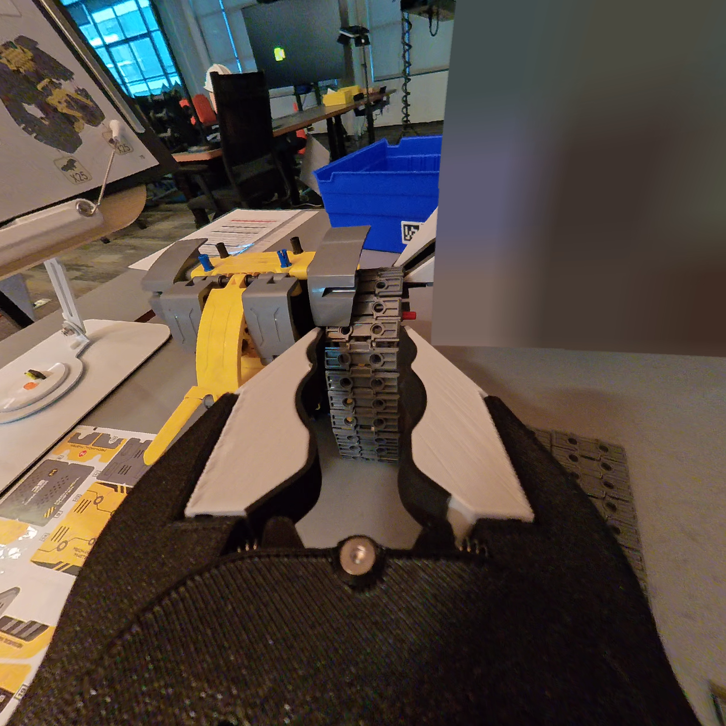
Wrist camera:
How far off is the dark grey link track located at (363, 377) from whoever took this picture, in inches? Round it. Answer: Looks like 6 inches.
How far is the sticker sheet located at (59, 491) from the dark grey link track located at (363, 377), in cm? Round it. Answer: Approximately 24 centimetres.
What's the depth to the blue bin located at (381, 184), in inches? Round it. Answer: About 14 inches.
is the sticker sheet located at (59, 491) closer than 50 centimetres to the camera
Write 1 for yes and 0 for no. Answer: 1
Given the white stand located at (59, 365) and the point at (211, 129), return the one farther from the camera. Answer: I'd go with the point at (211, 129).
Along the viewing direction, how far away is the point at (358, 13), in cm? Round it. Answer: Looks like 491 centimetres.
